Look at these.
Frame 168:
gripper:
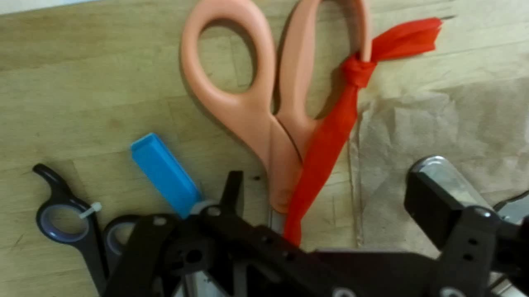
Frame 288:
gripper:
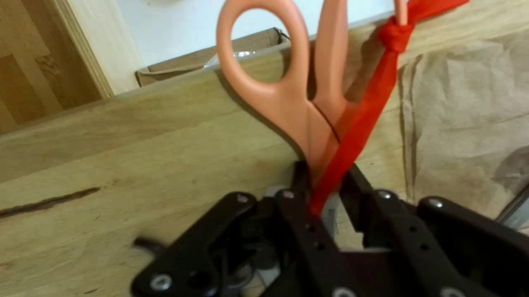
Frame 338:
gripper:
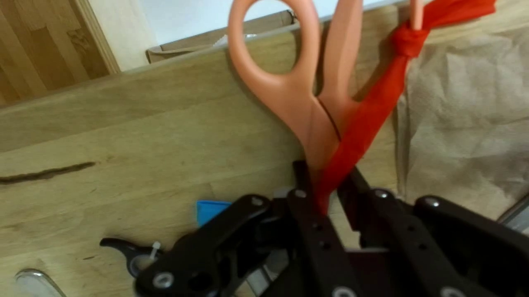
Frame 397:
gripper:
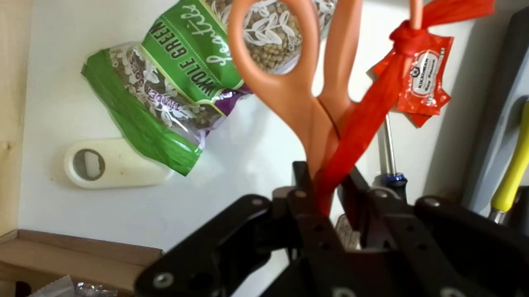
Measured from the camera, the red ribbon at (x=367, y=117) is 129 mm away.
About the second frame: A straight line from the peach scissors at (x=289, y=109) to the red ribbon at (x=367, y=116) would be 38 mm long.
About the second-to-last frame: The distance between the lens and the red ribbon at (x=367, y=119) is 146 mm.
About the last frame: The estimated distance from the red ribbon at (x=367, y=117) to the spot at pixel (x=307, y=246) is 66 mm.
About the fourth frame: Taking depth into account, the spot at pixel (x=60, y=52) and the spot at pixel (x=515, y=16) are 418 mm apart.
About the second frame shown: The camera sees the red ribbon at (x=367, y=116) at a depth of 146 mm.
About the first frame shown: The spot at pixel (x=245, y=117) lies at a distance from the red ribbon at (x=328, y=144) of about 43 mm.
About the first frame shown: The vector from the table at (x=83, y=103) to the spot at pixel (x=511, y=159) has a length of 225 mm.
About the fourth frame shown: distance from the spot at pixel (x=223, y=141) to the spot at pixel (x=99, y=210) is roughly 142 mm
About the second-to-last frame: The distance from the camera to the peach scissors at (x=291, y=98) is 148 mm.
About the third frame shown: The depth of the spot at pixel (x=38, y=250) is 203 mm.
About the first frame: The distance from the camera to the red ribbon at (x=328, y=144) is 149 mm.
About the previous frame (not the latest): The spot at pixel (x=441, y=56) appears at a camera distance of 142 mm.
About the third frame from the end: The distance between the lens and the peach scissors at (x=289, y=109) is 149 mm.
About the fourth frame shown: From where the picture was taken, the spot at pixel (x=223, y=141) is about 295 mm away.
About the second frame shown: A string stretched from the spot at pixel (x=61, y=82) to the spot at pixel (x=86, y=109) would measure 1073 mm.
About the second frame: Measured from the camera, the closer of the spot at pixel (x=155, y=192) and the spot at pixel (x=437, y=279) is the spot at pixel (x=437, y=279).
